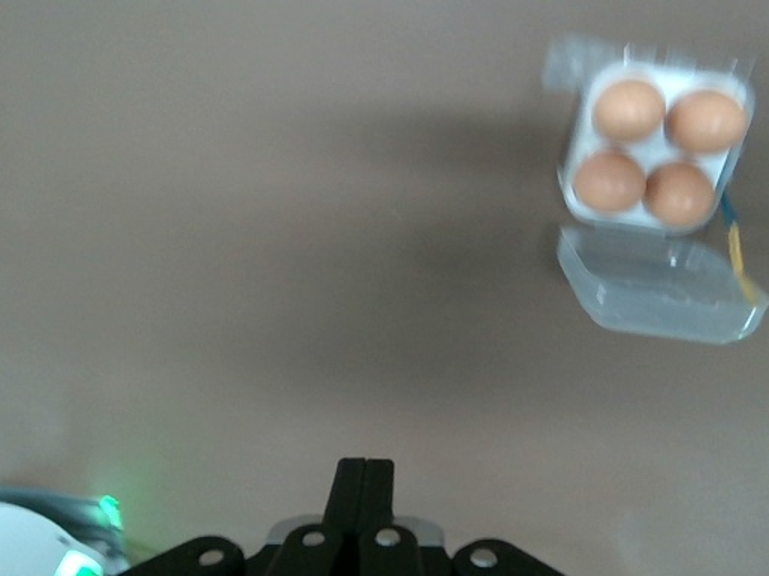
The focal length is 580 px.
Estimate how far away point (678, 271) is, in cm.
42.8
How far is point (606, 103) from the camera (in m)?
0.356
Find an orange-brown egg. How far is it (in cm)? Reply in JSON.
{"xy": [706, 121], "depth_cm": 35.7}
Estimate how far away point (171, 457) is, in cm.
54.6
